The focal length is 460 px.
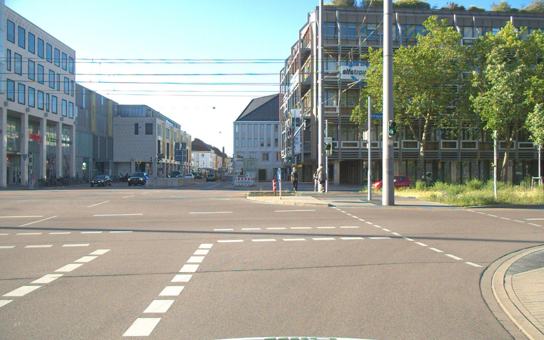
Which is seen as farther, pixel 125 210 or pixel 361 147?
pixel 361 147

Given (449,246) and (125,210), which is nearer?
(449,246)

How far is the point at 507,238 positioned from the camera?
1050 cm

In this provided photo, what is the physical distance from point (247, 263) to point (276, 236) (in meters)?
2.90

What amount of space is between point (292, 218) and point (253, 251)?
542 cm

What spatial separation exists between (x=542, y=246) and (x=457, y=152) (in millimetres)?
50365

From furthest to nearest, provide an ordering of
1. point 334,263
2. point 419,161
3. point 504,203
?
point 419,161, point 504,203, point 334,263

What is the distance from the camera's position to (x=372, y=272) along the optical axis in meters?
7.01

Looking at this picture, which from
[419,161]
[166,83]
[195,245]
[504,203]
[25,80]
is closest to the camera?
[195,245]

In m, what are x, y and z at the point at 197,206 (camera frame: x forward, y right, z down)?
(17.34, -3.00, 1.43)

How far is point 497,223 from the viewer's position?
43.4 ft

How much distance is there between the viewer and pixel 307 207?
1696 centimetres

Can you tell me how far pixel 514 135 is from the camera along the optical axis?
63834mm

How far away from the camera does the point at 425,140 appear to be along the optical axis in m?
51.6

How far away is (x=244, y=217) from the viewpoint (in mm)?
13925

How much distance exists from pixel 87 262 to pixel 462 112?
4571 centimetres

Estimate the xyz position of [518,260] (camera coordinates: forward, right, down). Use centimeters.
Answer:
(811, 430, 157)

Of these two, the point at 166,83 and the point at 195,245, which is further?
the point at 166,83

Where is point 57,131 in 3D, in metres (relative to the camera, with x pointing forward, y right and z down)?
(70.63, -33.72, -5.22)

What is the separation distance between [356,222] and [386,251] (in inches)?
181

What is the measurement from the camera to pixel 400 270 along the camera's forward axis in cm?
712

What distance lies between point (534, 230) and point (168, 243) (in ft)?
30.8

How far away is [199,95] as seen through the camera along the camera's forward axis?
26.3 metres
